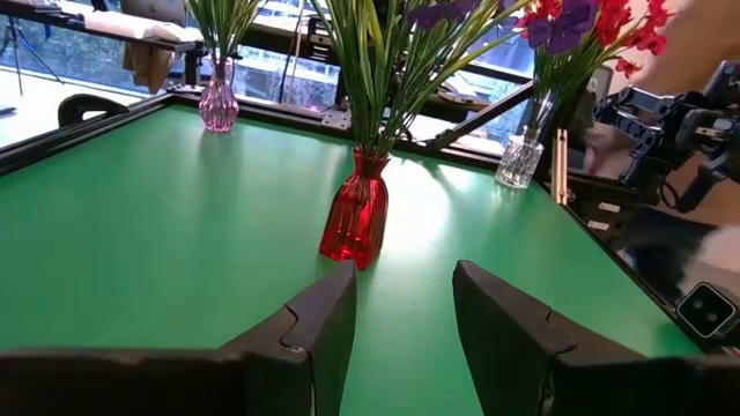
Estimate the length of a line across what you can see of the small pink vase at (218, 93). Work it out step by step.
Physical size: about 11.4 cm
Endpoints: (218, 61), (218, 132)
Size in pixels = 132 - 61 = 71 px
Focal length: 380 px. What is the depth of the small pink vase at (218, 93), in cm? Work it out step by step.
Distance from the camera = focal length * physical size / size in pixels = 380 * 11.4 / 71 = 61.0 cm
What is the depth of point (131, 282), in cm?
29.7
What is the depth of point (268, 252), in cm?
37.1
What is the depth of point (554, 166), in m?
0.715
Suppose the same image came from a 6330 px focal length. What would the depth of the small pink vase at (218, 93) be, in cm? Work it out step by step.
Distance from the camera = focal length * physical size / size in pixels = 6330 * 11.4 / 71 = 1016.4 cm
